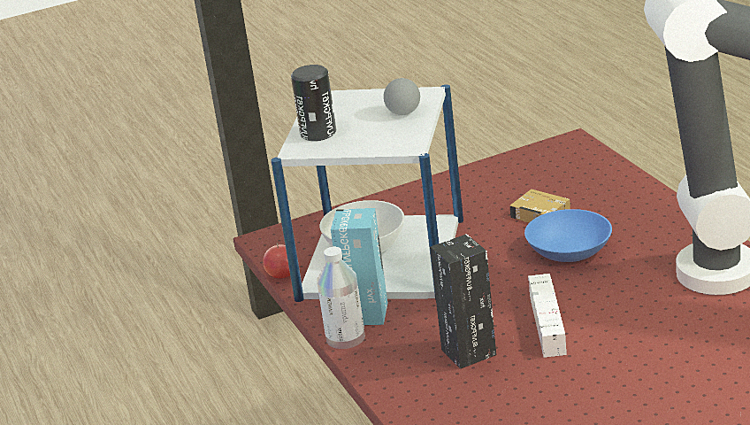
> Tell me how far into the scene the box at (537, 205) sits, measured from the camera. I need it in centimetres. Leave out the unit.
284
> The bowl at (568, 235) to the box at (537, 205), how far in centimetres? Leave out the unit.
10
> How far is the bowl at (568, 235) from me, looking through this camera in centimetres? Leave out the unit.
277
